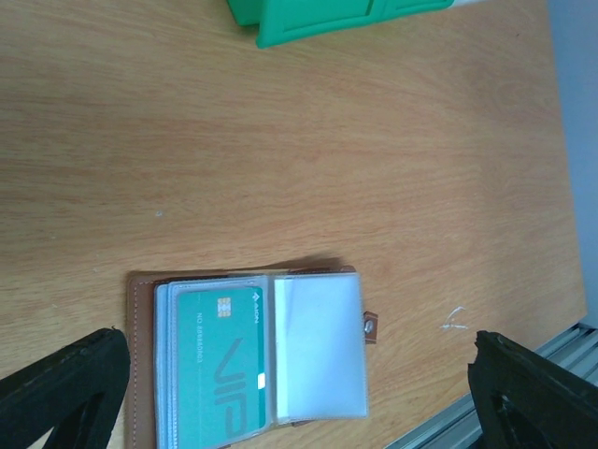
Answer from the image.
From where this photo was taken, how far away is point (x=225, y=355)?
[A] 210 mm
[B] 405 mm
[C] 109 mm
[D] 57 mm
[A]
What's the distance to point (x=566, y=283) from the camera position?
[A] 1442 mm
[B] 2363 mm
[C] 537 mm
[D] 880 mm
[C]
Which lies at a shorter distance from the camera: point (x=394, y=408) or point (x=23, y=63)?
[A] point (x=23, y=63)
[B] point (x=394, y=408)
[A]
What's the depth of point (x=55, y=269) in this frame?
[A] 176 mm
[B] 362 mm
[A]
